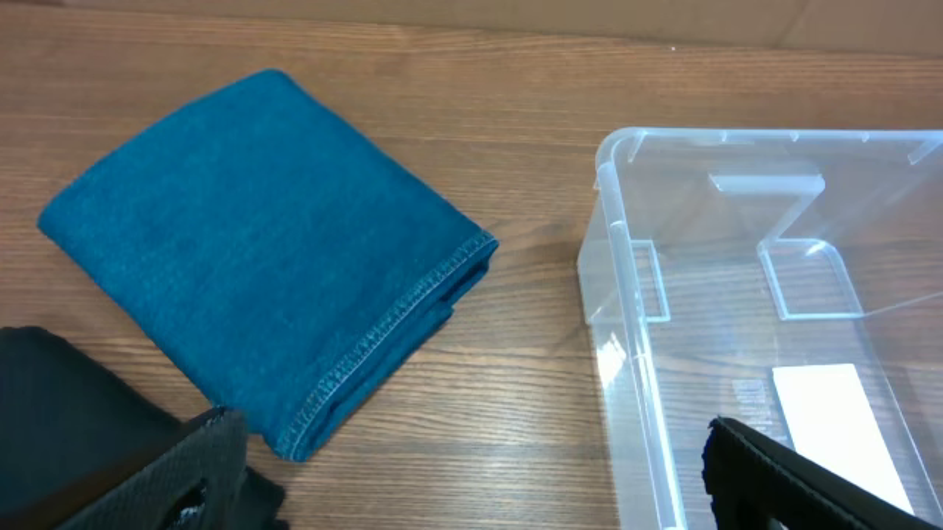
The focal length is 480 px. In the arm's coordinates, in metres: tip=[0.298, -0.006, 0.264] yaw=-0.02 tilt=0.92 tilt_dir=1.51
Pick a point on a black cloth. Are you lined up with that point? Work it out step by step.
Black cloth: pixel (61, 398)
Going straight down, the gripper lands at: (448, 485)
Gap right in the picture ≈ -0.267 m
Gap up in the picture ≈ 0.050 m
Picture right, in the arm's axes = (cos(yaw), sin(yaw)) = (cos(-0.02), sin(-0.02)) = (1.000, -0.020)
Picture up, in the arm's axes = (-sin(yaw), cos(yaw)) = (0.020, 1.000)
Move = gap right × picture right + gap up × picture up = -0.267 × (1.000, -0.020) + 0.050 × (0.020, 1.000) = (-0.266, 0.055) m
New position = tip + move = (0.298, -0.006) + (-0.266, 0.055) = (0.032, 0.049) m
Length of the move = √((-0.266)² + 0.055²) = 0.272 m
Lined up (within 0.02 m)? 0.272 ≥ 0.02, so no
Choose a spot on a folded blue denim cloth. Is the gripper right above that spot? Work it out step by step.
Folded blue denim cloth: pixel (252, 234)
Going straight down, the gripper lands at: (448, 485)
Gap right in the picture ≈ -0.153 m
Gap up in the picture ≈ 0.168 m
Picture right, in the arm's axes = (cos(yaw), sin(yaw)) = (cos(-0.02), sin(-0.02)) = (1.000, -0.020)
Picture up, in the arm's axes = (-sin(yaw), cos(yaw)) = (0.020, 1.000)
Move = gap right × picture right + gap up × picture up = -0.153 × (1.000, -0.020) + 0.168 × (0.020, 1.000) = (-0.150, 0.171) m
New position = tip + move = (0.298, -0.006) + (-0.150, 0.171) = (0.148, 0.165) m
Length of the move = √((-0.150)² + 0.171²) = 0.227 m
Lined up (within 0.02 m)? 0.227 ≥ 0.02, so no
